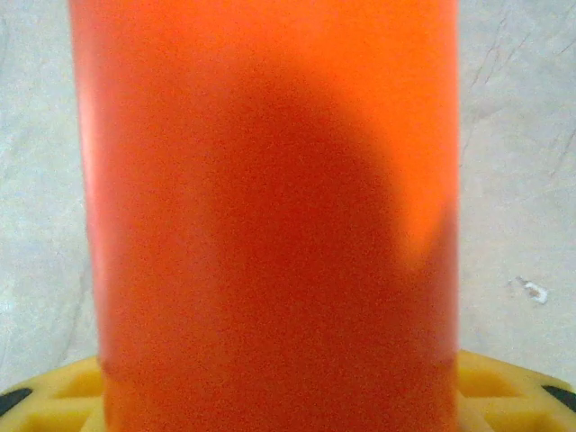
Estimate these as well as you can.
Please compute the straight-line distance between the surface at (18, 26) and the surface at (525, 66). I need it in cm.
roughly 36.3 centimetres

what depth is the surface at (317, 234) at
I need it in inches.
roughly 1.9 inches

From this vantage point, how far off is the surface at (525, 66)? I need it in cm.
roughly 14.4 centimetres

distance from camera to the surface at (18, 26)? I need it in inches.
roughly 11.4 inches

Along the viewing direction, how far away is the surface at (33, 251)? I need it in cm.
roughly 23.2 centimetres

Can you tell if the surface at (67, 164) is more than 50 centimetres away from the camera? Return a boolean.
false

